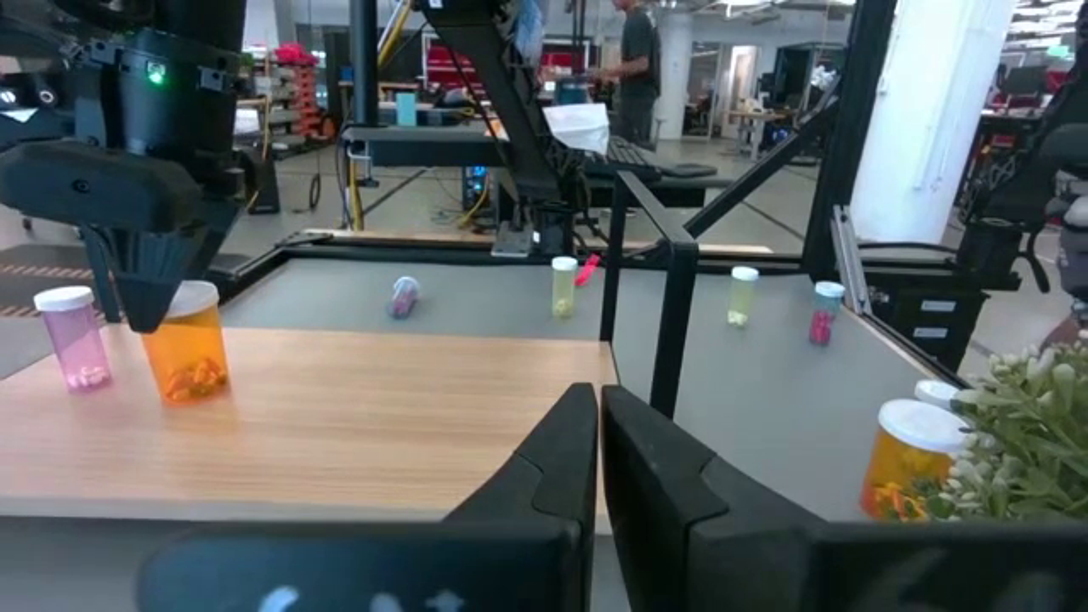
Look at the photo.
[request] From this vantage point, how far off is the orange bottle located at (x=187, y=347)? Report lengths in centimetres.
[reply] 34.2
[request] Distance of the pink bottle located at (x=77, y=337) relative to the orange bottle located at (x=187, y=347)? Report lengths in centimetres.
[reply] 7.4
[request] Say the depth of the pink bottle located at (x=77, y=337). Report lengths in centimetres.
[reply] 34.6
